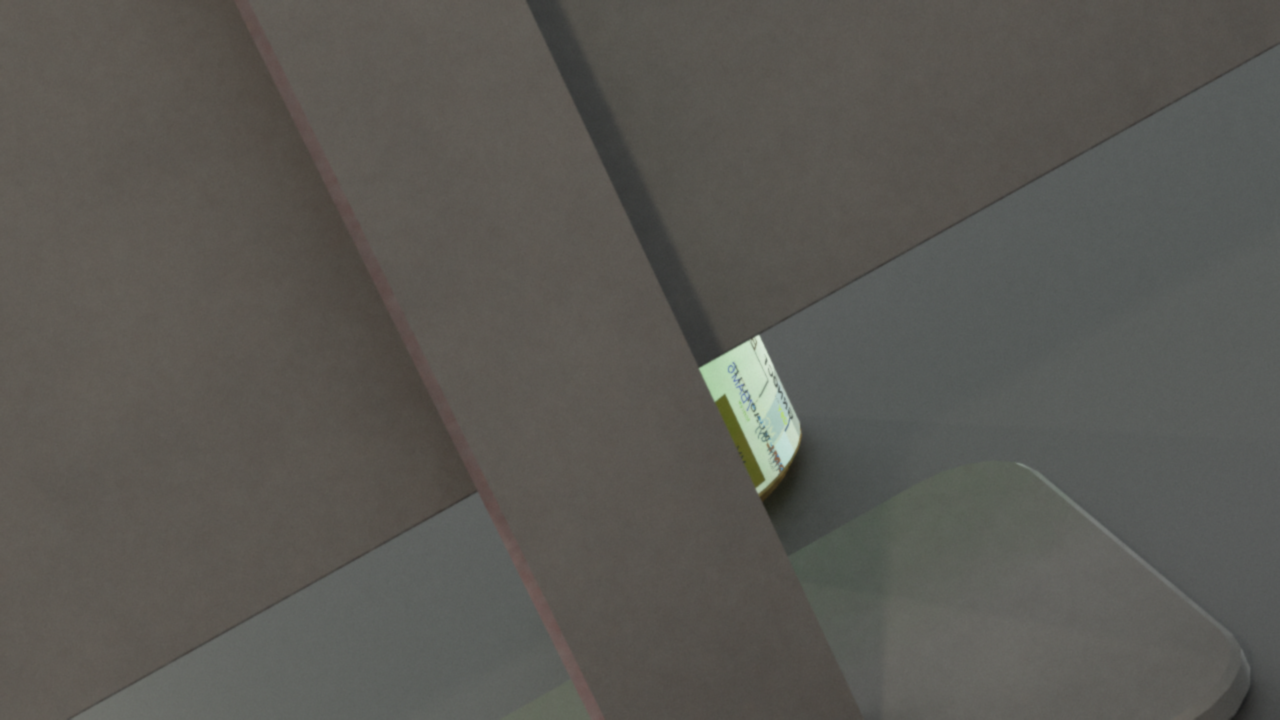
What's the camera depth reading for pixel x=670, y=290? (in m) Leave out the unit.
1.25

What's the camera depth reading for pixel x=99, y=563? (in m) Leave out the unit.
1.23

What's the camera depth reading for pixel x=653, y=291? (in m) Leave out the unit.
1.22

What's the camera depth reading for pixel x=928, y=3? (in m) Leave out the unit.
1.25

What's the camera depth reading for pixel x=588, y=674? (in m) Leave out the unit.
1.25

What's the camera depth reading for pixel x=507, y=337? (in m) Leave out the unit.
1.22

camera to pixel x=395, y=480 distance pls
(in m) Leave out the unit.
1.25

Straight-line distance, pixel x=507, y=337 to pixel x=588, y=674? (in m) Leave out the unit.
0.09

